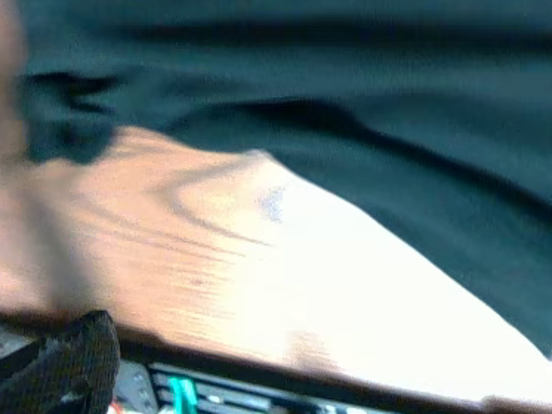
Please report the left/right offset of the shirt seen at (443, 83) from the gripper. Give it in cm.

Around 5.5 centimeters to the right.

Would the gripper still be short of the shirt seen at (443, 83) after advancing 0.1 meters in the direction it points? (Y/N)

Y

